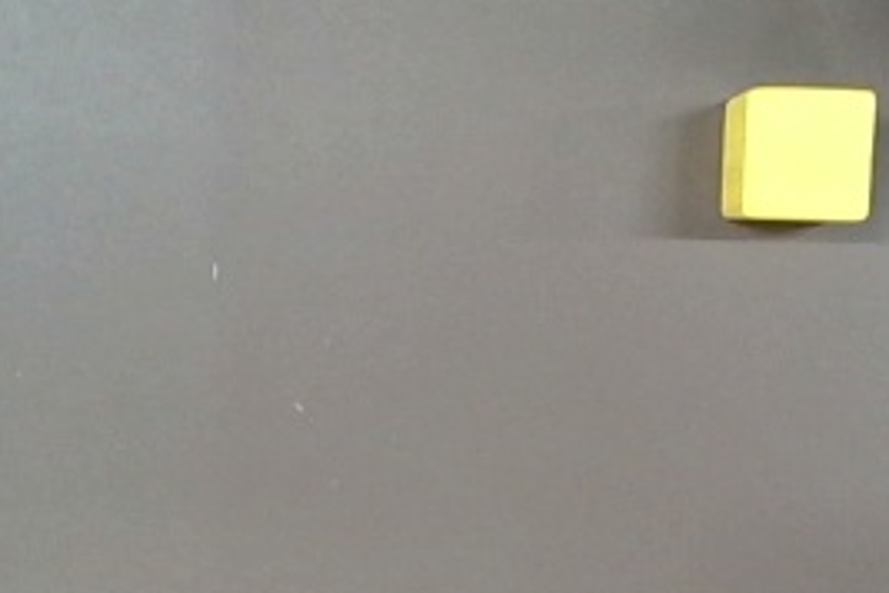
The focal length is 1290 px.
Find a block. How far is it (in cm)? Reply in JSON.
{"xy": [797, 148], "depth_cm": 49.3}
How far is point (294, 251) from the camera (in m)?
0.551
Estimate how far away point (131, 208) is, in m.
0.548
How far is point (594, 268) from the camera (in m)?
0.552
